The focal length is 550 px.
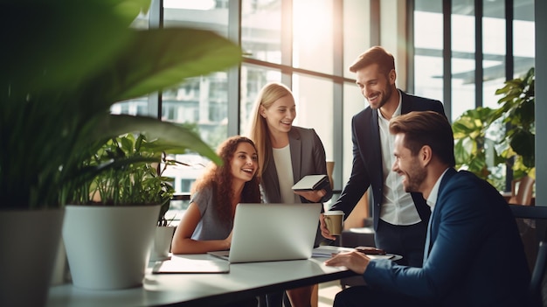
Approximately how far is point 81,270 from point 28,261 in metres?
0.44

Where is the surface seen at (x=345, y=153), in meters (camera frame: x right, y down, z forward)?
(0.85, 0.00, 6.51)

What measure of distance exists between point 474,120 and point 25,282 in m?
5.57

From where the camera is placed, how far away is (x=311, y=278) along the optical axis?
5.43 ft

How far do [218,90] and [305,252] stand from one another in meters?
25.3

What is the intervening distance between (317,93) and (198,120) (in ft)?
70.8

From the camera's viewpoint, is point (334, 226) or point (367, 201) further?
point (367, 201)

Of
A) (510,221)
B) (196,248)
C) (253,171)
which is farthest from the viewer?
(253,171)

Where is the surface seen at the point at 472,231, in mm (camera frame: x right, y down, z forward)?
(593, 232, 1642)

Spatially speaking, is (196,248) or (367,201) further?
(367,201)

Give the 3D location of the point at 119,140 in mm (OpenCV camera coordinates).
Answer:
(-503, -43, 1794)

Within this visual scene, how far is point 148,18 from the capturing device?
14.0 feet

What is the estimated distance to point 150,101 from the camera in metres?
4.17

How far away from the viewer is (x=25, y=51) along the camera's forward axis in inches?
25.5

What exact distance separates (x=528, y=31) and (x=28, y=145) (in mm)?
6461

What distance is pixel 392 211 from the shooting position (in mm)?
2760

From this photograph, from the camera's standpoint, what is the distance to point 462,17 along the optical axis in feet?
22.0

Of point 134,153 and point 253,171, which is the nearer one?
point 134,153

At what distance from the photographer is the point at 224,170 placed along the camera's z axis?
8.44 ft

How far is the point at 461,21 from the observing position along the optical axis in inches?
265

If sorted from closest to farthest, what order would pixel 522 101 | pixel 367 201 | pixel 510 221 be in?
pixel 510 221, pixel 522 101, pixel 367 201

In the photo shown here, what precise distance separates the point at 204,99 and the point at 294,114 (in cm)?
2477

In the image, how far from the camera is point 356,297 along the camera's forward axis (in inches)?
79.1
